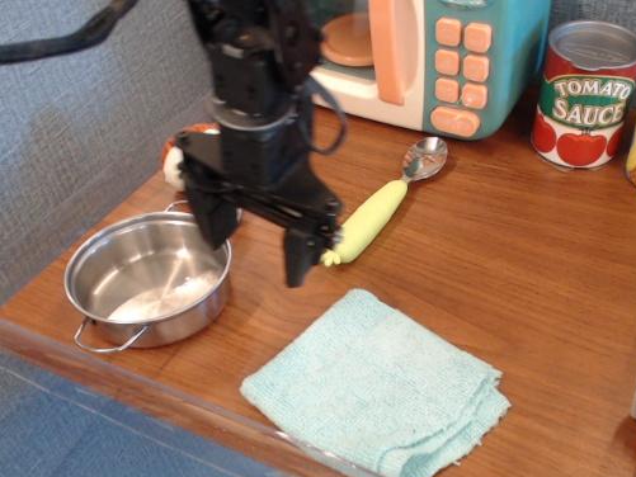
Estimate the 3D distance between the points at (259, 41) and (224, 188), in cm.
10.1
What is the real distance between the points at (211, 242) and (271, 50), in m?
0.146
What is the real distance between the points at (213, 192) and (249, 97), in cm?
8.9
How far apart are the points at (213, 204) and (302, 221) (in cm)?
6.1
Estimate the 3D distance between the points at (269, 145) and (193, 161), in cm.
6.7
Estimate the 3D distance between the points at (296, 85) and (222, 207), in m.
0.113
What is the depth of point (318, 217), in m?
0.399
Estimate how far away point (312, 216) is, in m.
0.400
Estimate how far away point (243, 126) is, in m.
0.353
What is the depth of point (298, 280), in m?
0.429
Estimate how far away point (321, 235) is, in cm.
40.3
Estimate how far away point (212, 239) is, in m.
0.445
